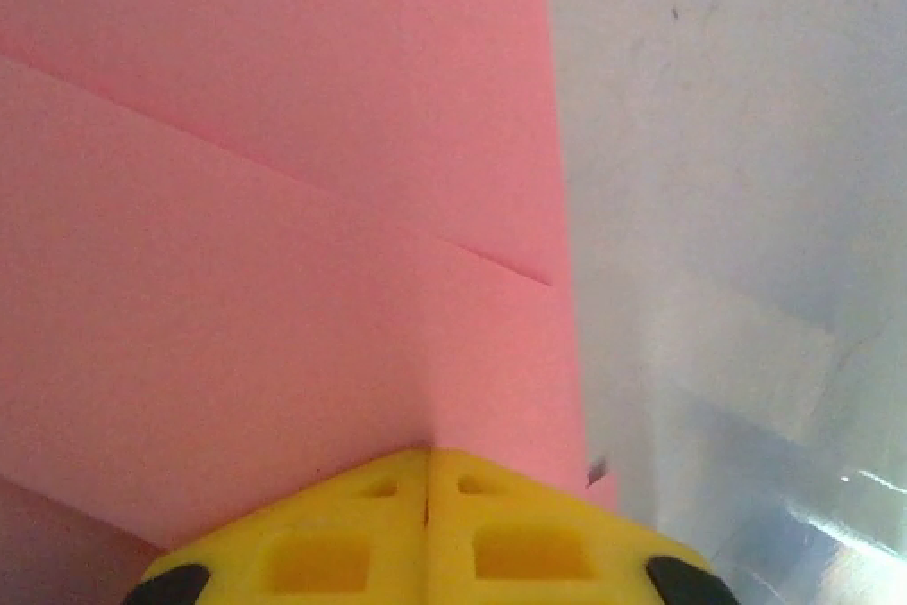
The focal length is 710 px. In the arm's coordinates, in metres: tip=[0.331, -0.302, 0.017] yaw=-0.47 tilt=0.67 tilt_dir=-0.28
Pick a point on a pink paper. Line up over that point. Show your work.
Pink paper: at (237, 246)
Going straight down, the gripper lands at: (416, 478)
Error right in the image ≈ -0.022 m
Error up in the image ≈ 0.038 m
Image right, in the arm's axes = (cos(yaw), sin(yaw)) = (cos(-0.47), sin(-0.47)) = (0.892, -0.453)
Image up, in the arm's axes = (-sin(yaw), cos(yaw)) = (0.453, 0.892)
Move = error right × image right + error up × image up = -0.022 × (0.892, -0.453) + 0.038 × (0.453, 0.892) = (-0.002, 0.044) m
New position = tip + move = (0.331, -0.302) + (-0.002, 0.044) = (0.329, -0.258) m
Distance to move = √((-0.002)² + 0.044²) = 0.044 m
Lined up before moving (within 0.02 m)? 0.044 ≥ 0.02, so no
